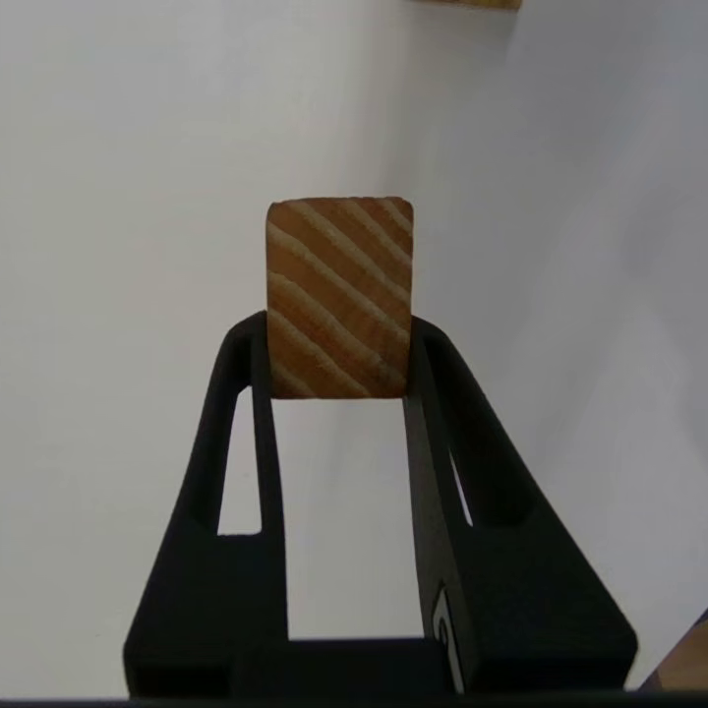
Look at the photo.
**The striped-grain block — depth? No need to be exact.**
roughly 4 in

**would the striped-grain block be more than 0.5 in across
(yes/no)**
yes

